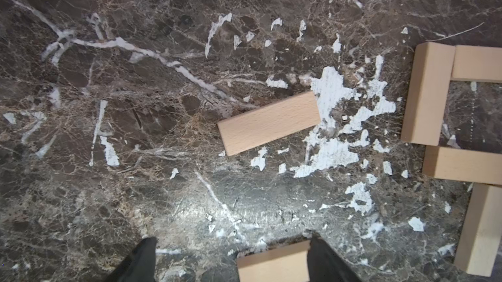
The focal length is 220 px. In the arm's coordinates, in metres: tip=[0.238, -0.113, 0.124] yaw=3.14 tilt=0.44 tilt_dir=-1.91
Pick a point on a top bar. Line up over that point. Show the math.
Top bar: at (494, 65)
Going straight down, the gripper lands at: (214, 177)
Error right in the picture ~ 0.270 m
Error up in the picture ~ 0.097 m
Picture right, in the arm's axes = (cos(yaw), sin(yaw)) = (cos(3.14), sin(3.14)) = (-1.000, 0.002)
Picture up, in the arm's axes = (-sin(yaw), cos(yaw)) = (-0.002, -1.000)
Move = error right * picture right + error up * picture up = 0.270 * (-1.000, 0.002) + 0.097 * (-0.002, -1.000) = (-0.270, -0.096) m
New position = tip + move = (0.238, -0.113) + (-0.270, -0.096) = (-0.032, -0.209) m
Distance to move = sqrt((-0.270)**2 + (-0.096)**2) = 0.287 m
Lined up already (within 0.02 m)? 0.287 >= 0.02, so no
